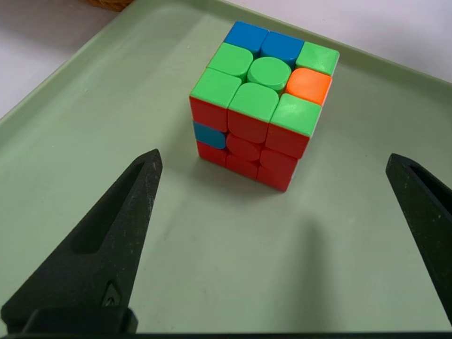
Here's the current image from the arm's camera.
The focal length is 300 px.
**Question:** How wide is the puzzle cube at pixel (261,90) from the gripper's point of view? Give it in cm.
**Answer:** around 5.4 cm

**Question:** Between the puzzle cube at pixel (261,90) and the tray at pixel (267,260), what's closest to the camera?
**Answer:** the puzzle cube

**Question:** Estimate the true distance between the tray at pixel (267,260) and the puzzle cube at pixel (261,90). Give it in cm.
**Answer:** around 8.4 cm

